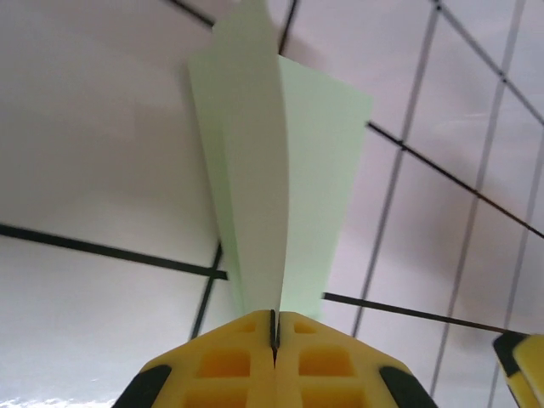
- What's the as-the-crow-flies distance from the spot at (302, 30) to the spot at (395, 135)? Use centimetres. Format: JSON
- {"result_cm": 8.6}
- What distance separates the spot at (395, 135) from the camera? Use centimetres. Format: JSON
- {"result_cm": 20.6}
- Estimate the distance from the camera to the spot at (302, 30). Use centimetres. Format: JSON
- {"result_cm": 16.4}
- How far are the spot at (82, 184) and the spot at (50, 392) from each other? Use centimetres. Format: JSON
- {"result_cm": 7.5}
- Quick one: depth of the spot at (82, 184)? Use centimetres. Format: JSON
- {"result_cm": 11.9}
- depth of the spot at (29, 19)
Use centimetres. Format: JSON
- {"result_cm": 10.8}
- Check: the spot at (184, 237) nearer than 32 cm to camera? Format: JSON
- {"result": true}
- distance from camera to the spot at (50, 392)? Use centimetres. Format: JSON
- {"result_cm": 11.8}
